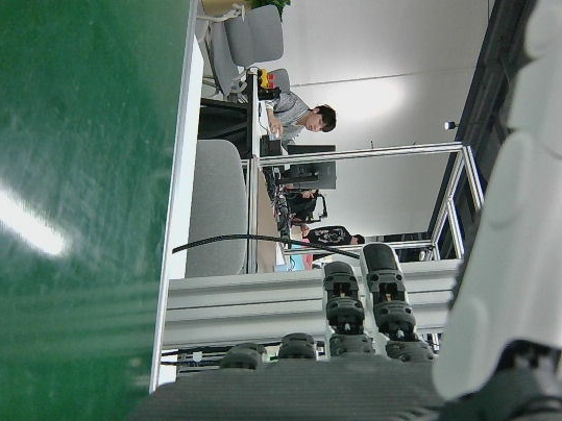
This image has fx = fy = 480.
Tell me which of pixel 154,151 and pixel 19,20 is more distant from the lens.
Pixel 154,151.
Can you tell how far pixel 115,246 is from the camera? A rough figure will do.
0.26 metres.
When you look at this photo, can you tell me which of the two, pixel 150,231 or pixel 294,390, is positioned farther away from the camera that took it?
Pixel 150,231.
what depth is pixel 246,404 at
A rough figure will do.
0.08 metres.
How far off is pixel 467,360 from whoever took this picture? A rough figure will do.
0.07 metres.
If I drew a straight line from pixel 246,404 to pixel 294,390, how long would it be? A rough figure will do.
0.01 metres.
